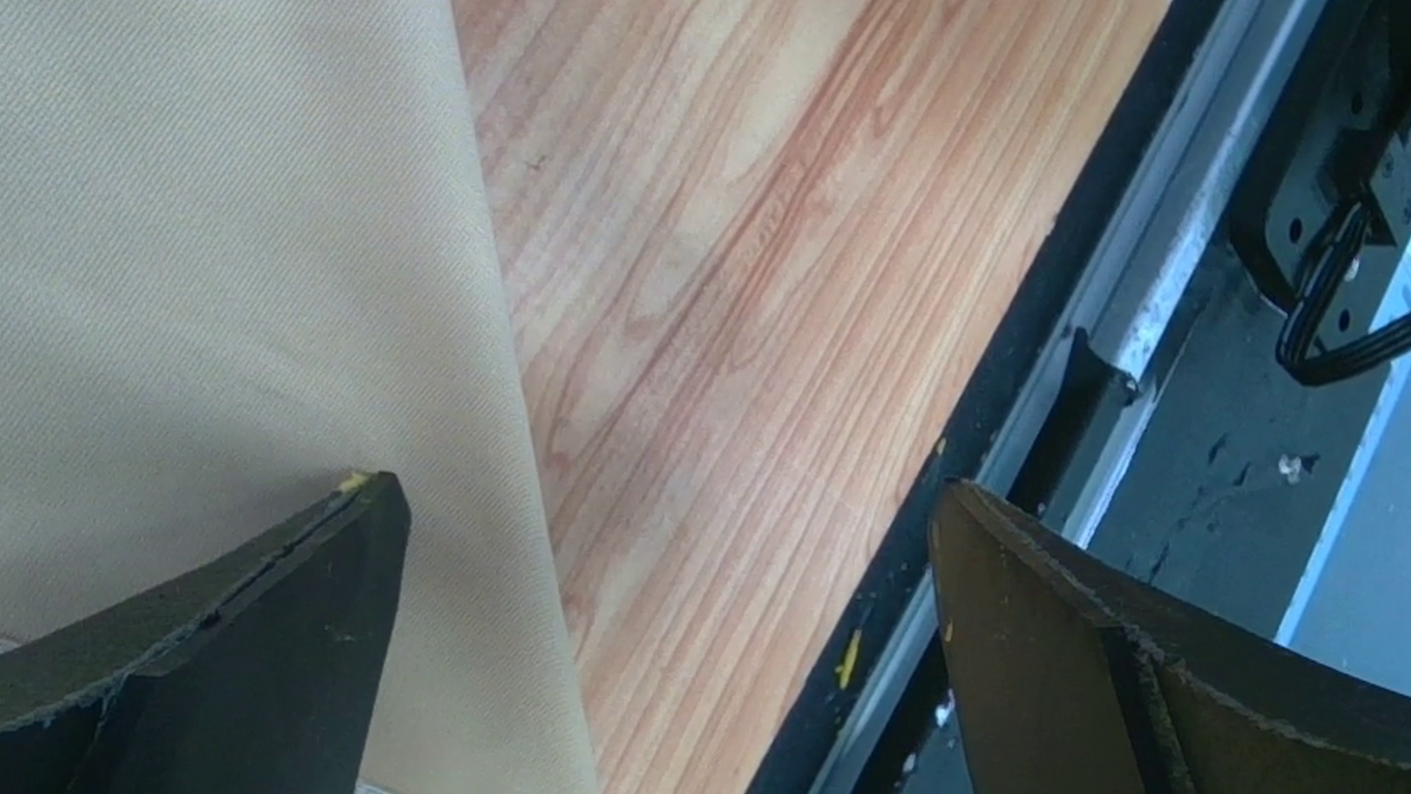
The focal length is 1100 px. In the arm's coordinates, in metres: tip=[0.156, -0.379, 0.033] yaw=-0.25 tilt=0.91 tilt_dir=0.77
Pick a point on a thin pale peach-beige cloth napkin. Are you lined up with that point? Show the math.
Thin pale peach-beige cloth napkin: pixel (39, 281)
Spot straight below the gripper: (565, 475)
Offset right in the picture ≈ -0.071 m
Offset up in the picture ≈ 0.031 m
Picture right, in the arm's axes = (cos(yaw), sin(yaw)) = (cos(-0.25), sin(-0.25)) = (0.969, -0.247)
Picture up, in the arm's axes = (-sin(yaw), cos(yaw)) = (0.247, 0.969)
Move = offset right · picture right + offset up · picture up = -0.071 · (0.969, -0.247) + 0.031 · (0.247, 0.969) = (-0.061, 0.048) m
Goal = tip + move = (0.156, -0.379) + (-0.061, 0.048) = (0.095, -0.331) m
Distance to move = √((-0.061)² + 0.048²) = 0.078 m
Lined up (within 0.02 m)? 0.078 ≥ 0.02, so no
